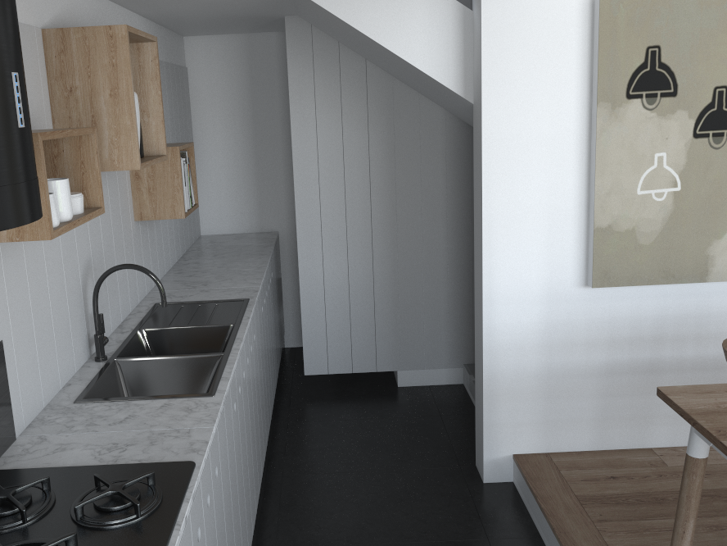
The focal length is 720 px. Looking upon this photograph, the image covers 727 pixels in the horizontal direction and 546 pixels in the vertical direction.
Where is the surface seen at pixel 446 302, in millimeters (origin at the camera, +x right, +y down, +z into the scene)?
(513, 183, 4533)

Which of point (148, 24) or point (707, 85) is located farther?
point (148, 24)

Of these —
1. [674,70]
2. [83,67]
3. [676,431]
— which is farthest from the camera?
[676,431]

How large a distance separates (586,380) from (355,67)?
84.3 inches

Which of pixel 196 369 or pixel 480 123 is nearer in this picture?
pixel 196 369

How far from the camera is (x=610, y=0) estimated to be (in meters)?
2.96

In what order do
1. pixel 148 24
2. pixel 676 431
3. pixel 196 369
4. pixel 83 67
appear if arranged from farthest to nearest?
pixel 148 24
pixel 676 431
pixel 196 369
pixel 83 67

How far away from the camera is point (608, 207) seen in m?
3.15

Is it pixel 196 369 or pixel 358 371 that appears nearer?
pixel 196 369

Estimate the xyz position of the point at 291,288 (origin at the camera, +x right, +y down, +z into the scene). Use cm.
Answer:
(-53, 11, 535)

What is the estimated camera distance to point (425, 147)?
431 cm

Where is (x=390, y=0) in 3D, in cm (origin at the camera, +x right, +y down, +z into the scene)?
(11, -118, 312)

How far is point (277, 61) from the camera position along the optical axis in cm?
497

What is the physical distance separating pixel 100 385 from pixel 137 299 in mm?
1000

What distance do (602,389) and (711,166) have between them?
1.08 metres

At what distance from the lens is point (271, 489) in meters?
3.47

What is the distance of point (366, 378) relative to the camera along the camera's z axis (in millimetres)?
4803

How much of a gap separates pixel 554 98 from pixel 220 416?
1.93 meters

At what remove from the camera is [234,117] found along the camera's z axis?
504cm

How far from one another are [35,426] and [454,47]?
226 centimetres

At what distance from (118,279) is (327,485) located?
1.39 metres

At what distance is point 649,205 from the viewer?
125 inches

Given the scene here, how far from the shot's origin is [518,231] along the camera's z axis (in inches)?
127
